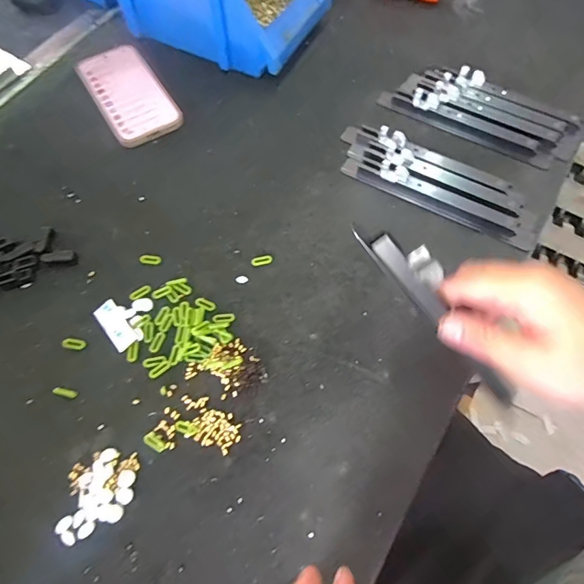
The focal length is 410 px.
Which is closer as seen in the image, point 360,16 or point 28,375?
point 28,375

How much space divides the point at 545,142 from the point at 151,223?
17.23 inches

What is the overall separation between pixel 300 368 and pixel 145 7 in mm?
477

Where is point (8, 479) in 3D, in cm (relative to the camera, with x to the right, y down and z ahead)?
(-22.6, 15.0, 33.0)

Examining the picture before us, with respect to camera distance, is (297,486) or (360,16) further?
(360,16)

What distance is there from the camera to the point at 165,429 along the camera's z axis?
342 mm

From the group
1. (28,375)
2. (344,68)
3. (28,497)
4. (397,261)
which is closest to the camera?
(397,261)

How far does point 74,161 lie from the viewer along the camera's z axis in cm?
46.7

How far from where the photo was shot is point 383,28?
0.567 m

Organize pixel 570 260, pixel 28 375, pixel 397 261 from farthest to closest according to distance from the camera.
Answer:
pixel 570 260 → pixel 28 375 → pixel 397 261

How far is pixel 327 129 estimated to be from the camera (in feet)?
1.601

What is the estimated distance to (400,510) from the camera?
319mm

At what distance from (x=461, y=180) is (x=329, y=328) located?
21.3 centimetres

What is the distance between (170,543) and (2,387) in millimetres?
200

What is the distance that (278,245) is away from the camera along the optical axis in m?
0.418

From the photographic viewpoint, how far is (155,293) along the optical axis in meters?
0.395

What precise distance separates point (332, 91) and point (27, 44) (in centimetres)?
41.0

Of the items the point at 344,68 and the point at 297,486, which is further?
the point at 344,68

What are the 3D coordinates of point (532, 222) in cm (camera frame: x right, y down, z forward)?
(24.6, -7.1, 42.2)

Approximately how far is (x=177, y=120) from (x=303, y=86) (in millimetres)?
165

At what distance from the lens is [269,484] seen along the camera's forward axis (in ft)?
1.071

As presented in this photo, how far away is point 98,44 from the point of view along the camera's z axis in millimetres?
546

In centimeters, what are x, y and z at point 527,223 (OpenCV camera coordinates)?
(23.8, -6.9, 41.7)
